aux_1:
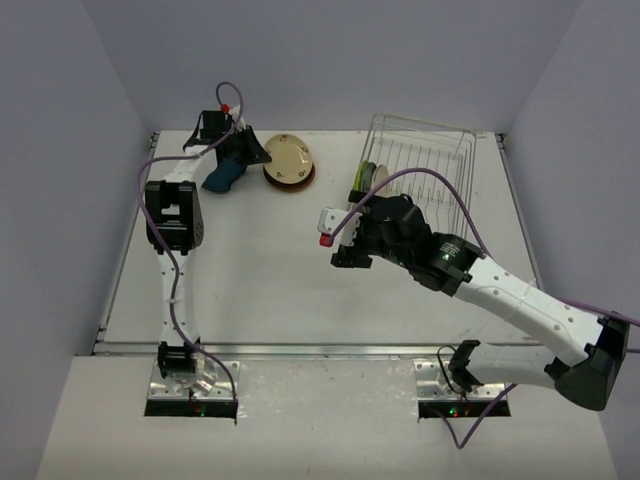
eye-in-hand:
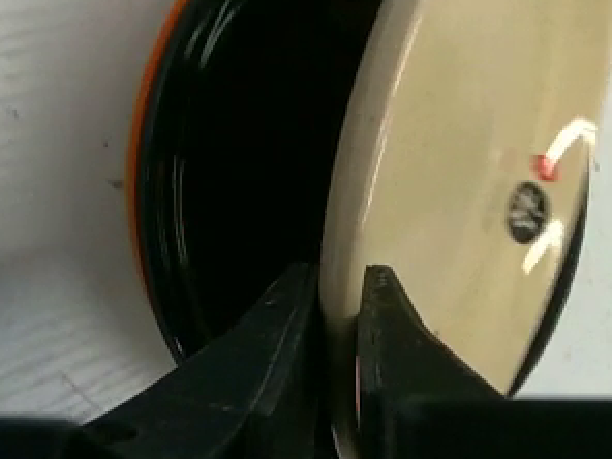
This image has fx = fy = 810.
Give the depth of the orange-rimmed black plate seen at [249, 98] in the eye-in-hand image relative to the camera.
About 6.9 inches
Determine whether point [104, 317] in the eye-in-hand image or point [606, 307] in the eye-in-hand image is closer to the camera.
Point [104, 317] in the eye-in-hand image
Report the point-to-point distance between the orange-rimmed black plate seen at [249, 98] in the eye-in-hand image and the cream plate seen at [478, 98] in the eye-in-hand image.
About 2.7 inches
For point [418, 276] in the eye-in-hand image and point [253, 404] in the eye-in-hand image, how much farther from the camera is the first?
About 5.0 inches
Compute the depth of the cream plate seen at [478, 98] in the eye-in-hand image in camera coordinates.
About 8.3 inches
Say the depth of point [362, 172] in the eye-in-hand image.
About 5.3 inches
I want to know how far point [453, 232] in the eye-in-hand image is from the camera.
About 8.6 inches
